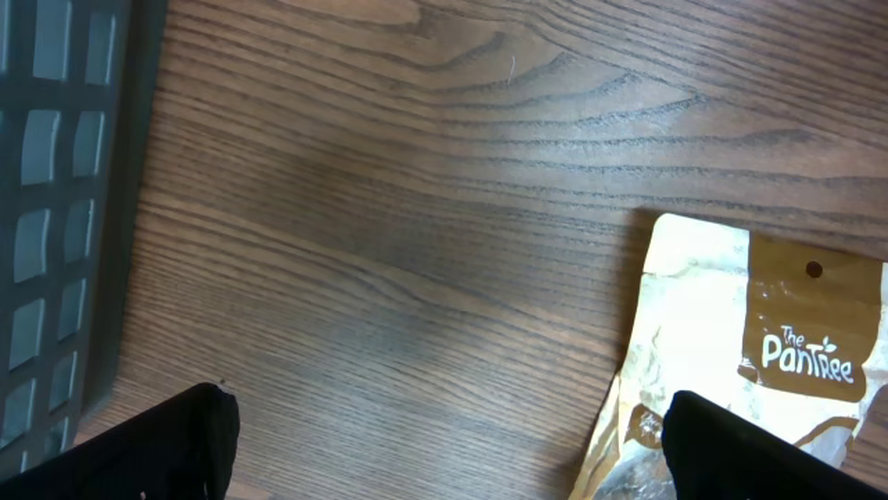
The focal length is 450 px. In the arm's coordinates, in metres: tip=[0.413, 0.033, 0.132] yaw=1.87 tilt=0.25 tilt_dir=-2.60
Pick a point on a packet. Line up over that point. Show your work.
Packet: pixel (759, 328)
Going straight down, the gripper lands at: (460, 259)
Gap right in the picture ≈ 0.133 m
Gap up in the picture ≈ -0.020 m
Picture right, in the arm's axes = (cos(yaw), sin(yaw)) = (cos(1.87), sin(1.87)) = (-0.295, 0.956)
Picture up, in the arm's axes = (-sin(yaw), cos(yaw)) = (-0.956, -0.295)
Move = gap right × picture right + gap up × picture up = 0.133 × (-0.295, 0.956) + (-0.020) × (-0.956, -0.295) = (-0.020, 0.133) m
Goal = tip + move = (0.413, 0.033) + (-0.020, 0.133) = (0.393, 0.166) m
Length of the move = √((-0.020)² + 0.133²) = 0.134 m
Lined up before moving (within 0.02 m)? 0.134 ≥ 0.02, so no
